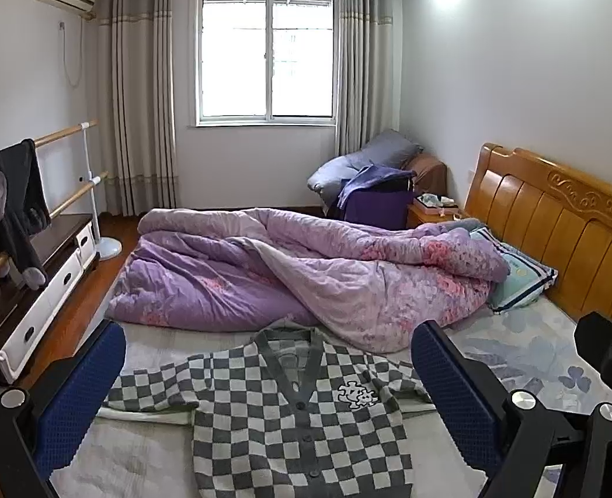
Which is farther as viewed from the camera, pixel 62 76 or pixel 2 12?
pixel 62 76

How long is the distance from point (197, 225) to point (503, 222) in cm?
174.0

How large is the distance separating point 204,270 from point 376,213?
170.7 centimetres

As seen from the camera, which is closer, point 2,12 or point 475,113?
point 2,12

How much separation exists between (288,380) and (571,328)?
1.31 meters

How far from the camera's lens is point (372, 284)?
4.573 ft

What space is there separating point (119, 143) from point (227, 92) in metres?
1.19

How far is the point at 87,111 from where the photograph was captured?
2.79 meters

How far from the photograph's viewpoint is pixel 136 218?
338.9 cm

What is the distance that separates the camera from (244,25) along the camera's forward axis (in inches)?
121.27

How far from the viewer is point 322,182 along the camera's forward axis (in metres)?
3.28

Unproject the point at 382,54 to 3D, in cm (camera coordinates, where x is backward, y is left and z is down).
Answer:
(-337.5, -86.0, -203.8)

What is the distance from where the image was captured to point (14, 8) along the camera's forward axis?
135.0cm

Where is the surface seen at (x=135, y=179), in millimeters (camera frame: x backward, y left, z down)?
(-3222, 1669, -674)

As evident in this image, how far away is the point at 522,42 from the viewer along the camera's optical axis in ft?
5.70

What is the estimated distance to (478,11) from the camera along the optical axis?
6.842ft
